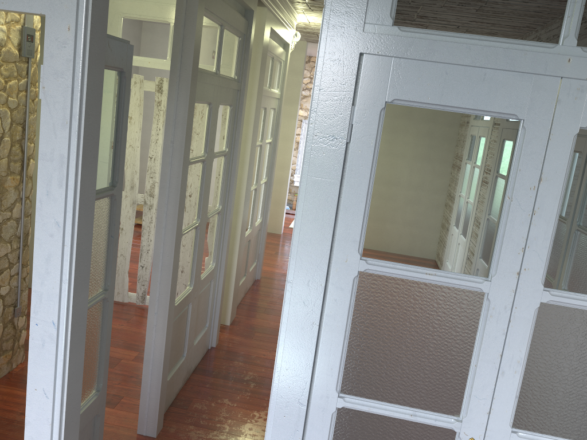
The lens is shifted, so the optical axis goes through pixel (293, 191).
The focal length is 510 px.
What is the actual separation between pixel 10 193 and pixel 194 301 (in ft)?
4.45

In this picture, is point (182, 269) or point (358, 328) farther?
point (182, 269)

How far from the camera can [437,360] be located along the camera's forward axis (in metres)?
1.47

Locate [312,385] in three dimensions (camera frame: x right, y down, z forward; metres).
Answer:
(0.06, 0.59, 1.55)

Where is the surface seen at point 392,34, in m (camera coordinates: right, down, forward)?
(0.26, -0.42, 1.35)

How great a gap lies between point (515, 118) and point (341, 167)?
18.7 inches

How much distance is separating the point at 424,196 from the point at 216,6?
2080 mm

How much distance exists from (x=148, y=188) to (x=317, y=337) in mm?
3358

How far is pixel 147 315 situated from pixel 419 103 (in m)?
3.86

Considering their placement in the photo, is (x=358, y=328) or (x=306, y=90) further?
(x=306, y=90)

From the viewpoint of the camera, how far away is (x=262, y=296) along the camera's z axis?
5.40 metres

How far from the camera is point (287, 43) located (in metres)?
5.45

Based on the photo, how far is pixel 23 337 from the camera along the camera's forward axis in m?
3.54

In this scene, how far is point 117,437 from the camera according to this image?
9.67ft

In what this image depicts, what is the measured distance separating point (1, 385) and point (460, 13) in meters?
3.49

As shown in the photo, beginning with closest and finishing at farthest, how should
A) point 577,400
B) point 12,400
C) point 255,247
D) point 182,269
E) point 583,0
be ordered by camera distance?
1. point 583,0
2. point 577,400
3. point 12,400
4. point 182,269
5. point 255,247

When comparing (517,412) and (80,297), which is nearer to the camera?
(517,412)

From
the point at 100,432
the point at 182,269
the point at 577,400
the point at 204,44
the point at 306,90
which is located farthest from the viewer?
the point at 306,90

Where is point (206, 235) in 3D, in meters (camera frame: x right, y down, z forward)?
(-1.27, 0.65, 7.44)

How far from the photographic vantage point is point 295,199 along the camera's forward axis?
32.2 ft

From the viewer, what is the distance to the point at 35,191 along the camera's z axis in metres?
4.68

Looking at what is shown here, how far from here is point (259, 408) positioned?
3.41 metres

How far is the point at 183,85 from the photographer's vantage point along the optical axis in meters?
2.66
